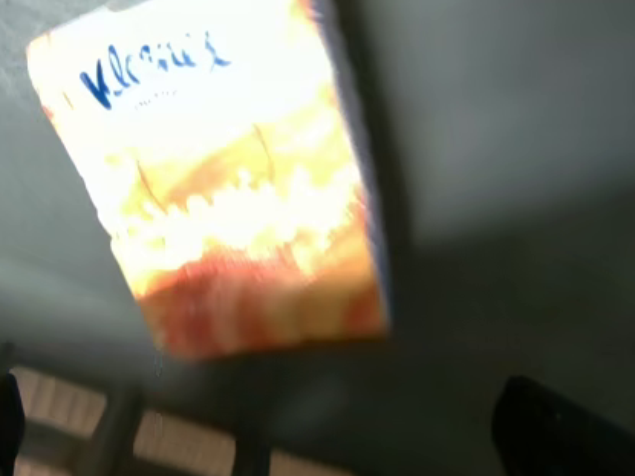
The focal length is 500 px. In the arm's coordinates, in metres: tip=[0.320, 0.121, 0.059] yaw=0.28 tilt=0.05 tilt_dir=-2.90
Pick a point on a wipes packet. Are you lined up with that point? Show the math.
Wipes packet: at (187, 80)
Going straight down, the gripper lands at: (253, 350)
Error right in the picture ≈ -0.012 m
Error up in the picture ≈ 0.056 m
Picture right, in the arm's axes = (cos(yaw), sin(yaw)) = (cos(0.28), sin(0.28)) = (0.961, 0.276)
Picture up, in the arm's axes = (-sin(yaw), cos(yaw)) = (-0.276, 0.961)
Move = error right × picture right + error up × picture up = -0.012 × (0.961, 0.276) + 0.056 × (-0.276, 0.961) = (-0.027, 0.051) m
New position = tip + move = (0.320, 0.121) + (-0.027, 0.051) = (0.293, 0.172) m
Length of the move = √((-0.027)² + 0.051²) = 0.058 m
Lined up (within 0.02 m)? 0.058 ≥ 0.02, so no
